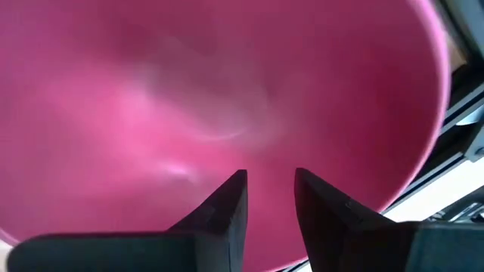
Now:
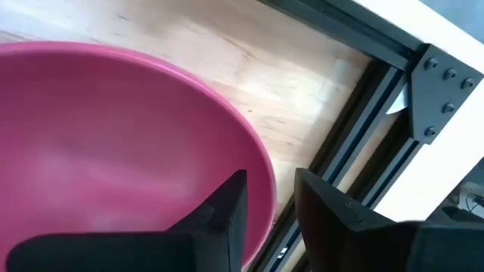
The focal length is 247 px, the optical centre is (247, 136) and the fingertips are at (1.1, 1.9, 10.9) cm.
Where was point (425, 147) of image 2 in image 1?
[467, 163]
